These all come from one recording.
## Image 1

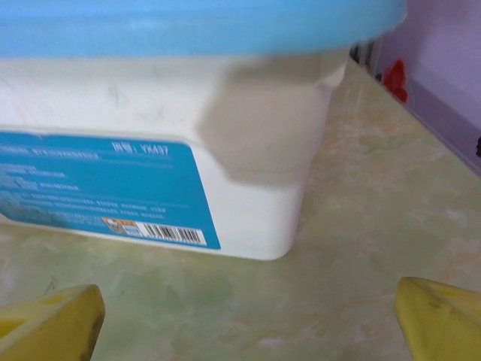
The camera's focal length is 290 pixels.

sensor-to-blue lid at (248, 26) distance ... 7.2 centimeters
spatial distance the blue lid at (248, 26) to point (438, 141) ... 29.6 centimeters
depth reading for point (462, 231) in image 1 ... 22.1 centimeters
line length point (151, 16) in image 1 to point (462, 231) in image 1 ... 25.4 centimeters
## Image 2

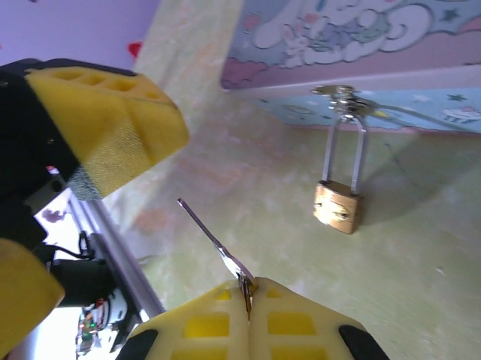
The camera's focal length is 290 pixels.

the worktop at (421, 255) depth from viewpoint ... 15.8 centimeters
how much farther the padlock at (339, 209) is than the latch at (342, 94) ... 3.3 centimeters
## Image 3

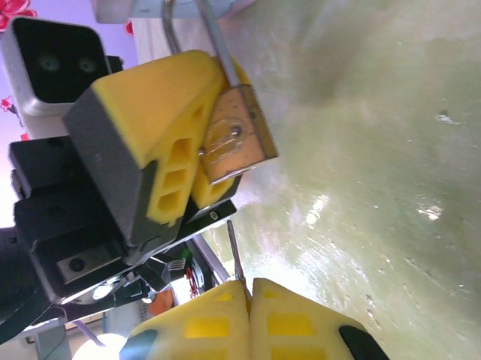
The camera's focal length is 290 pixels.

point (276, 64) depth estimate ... 14.3 centimeters
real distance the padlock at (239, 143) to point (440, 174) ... 5.9 centimeters
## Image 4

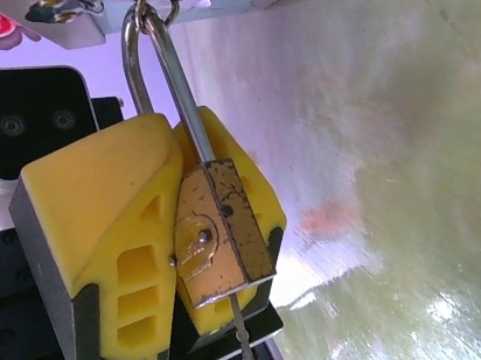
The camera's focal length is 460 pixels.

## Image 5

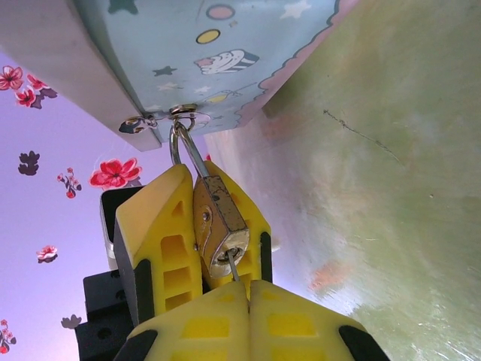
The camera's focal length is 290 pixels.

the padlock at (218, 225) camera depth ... 9.6 centimeters
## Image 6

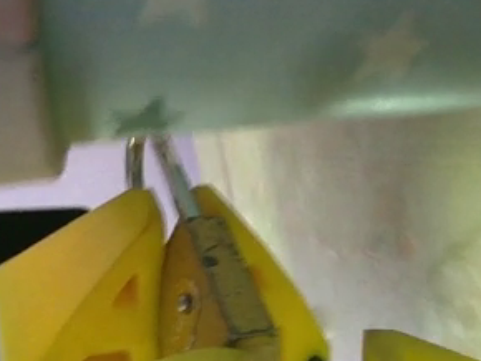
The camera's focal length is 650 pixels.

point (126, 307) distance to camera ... 11.0 centimeters
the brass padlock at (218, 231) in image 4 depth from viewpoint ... 8.9 centimeters
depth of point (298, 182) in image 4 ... 18.6 centimeters
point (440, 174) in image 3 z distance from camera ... 8.1 centimeters
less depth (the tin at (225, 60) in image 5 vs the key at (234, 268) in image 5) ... the tin
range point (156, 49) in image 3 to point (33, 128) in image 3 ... 28.4 centimeters
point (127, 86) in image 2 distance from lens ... 11.2 centimeters
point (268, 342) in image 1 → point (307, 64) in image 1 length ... 16.2 centimeters
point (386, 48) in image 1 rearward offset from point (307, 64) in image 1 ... 34.7 centimeters
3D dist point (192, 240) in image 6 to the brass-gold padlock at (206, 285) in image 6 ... 0.9 centimeters
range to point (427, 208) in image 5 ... 8.0 centimeters
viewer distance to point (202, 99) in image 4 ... 43.1 centimeters
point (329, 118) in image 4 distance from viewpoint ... 13.9 centimeters
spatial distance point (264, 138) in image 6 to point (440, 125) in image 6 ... 18.2 centimeters
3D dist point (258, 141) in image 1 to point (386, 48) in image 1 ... 42.0 centimeters
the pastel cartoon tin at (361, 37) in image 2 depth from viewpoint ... 13.1 centimeters
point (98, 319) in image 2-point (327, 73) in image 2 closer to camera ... point (327, 73) in image 2
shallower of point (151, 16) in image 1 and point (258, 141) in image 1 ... point (151, 16) in image 1
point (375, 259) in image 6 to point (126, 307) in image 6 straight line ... 11.2 centimeters
